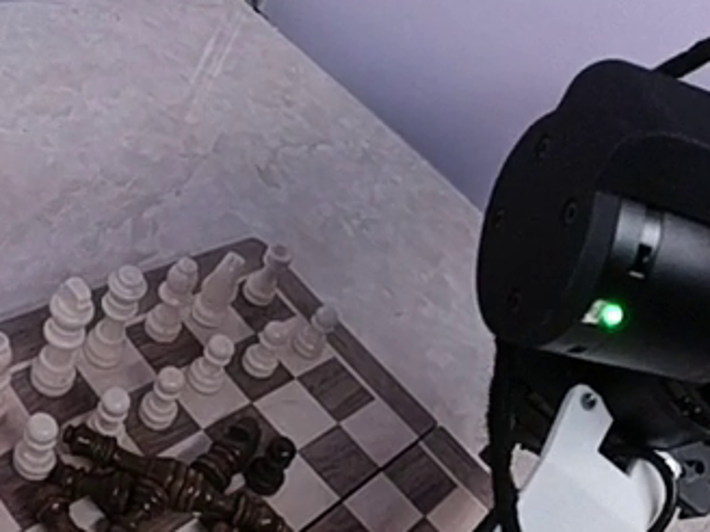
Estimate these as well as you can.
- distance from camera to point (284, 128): 22.5 in.
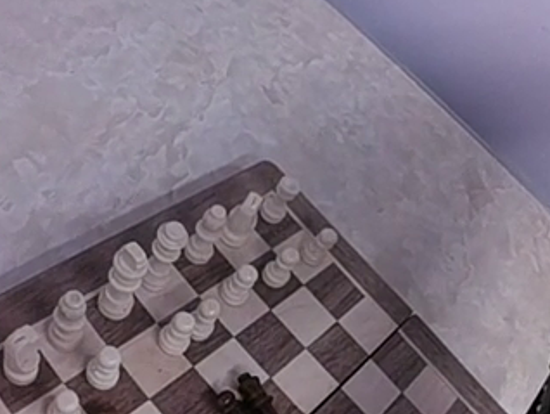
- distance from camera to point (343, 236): 17.4 in.
